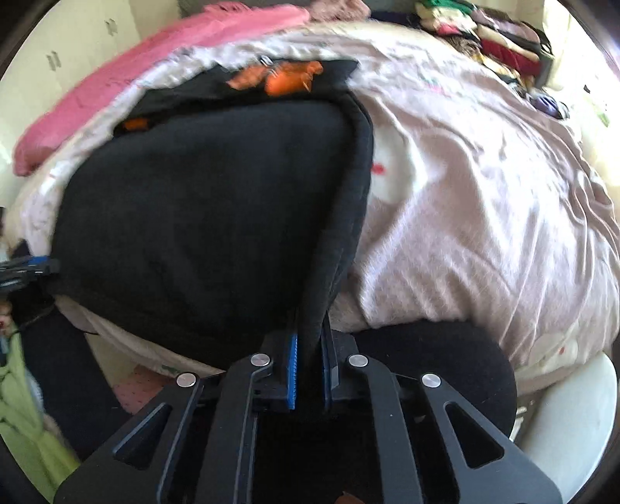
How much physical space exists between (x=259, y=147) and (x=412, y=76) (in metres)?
0.301

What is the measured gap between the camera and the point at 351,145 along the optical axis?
0.543ft

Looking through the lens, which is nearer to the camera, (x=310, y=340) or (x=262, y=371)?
(x=262, y=371)

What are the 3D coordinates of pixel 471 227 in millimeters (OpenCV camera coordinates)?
(108, -18, 129)

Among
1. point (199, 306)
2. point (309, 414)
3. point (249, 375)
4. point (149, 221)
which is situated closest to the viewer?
point (249, 375)

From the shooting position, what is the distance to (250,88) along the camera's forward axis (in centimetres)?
23.9

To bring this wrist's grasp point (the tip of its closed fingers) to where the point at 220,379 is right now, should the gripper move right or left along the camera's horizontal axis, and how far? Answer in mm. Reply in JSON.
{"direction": "left", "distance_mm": 32}

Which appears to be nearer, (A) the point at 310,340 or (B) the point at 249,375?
(B) the point at 249,375

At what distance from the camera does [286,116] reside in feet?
0.637

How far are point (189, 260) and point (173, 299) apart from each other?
1.11 inches

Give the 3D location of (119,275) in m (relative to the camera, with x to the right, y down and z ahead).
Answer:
(-0.149, 0.016, 0.143)

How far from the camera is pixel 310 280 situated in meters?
0.114

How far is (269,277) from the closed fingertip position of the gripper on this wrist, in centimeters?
3.3

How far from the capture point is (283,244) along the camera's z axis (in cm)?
14.1

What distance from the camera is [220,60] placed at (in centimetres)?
37.9

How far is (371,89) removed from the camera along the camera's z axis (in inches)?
9.41

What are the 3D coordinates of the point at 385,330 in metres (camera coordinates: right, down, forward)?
(0.044, 0.043, 0.126)

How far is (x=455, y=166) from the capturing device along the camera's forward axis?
0.503 ft

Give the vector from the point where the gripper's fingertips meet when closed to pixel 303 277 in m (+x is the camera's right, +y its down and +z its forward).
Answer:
(-0.004, -0.024, 0.003)

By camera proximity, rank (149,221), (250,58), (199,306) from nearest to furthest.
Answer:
(199,306), (149,221), (250,58)

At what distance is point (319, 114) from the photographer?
0.192 meters

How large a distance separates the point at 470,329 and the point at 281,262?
0.396 feet

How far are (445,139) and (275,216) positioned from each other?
0.538ft

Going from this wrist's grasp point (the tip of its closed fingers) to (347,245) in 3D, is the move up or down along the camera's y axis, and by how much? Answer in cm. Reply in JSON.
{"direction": "up", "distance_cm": 4.2}

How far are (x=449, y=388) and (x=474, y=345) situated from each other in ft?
0.224

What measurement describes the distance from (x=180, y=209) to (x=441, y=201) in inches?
7.54

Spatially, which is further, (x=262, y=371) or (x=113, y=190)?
(x=113, y=190)
